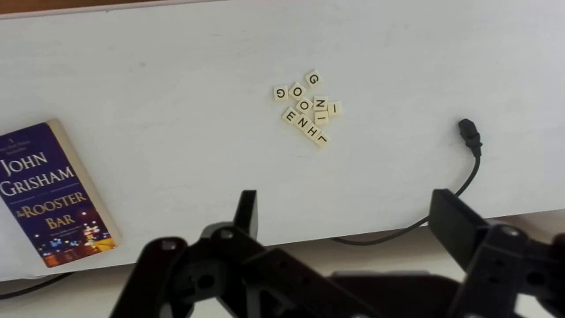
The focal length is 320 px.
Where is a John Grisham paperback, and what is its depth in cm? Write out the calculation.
Location: (48, 189)
Endpoints: (15, 131), (83, 258)
Apparent span = sqrt((83 - 15)^2 + (258 - 131)^2) = 144 px
True span: about 19.1 cm
Depth = focal length * true span / apparent span = 320 * 19.1 / 144 = 42.4 cm
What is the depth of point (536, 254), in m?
0.111
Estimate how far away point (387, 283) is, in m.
0.092
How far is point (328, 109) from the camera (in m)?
0.450
